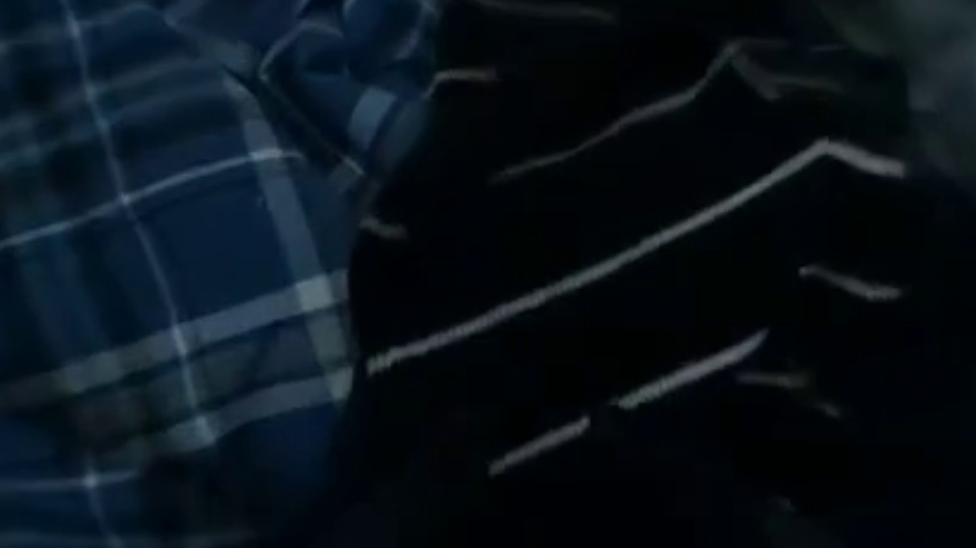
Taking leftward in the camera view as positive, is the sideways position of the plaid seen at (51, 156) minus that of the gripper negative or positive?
positive
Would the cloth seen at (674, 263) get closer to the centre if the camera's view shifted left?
no
